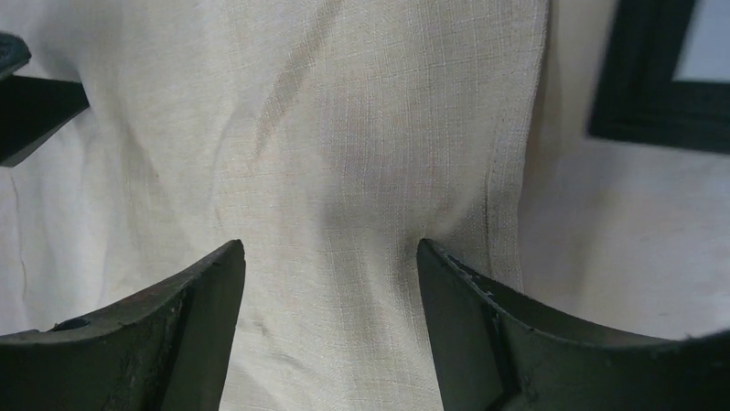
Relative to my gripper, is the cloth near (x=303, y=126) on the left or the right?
left
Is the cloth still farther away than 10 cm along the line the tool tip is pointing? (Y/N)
N
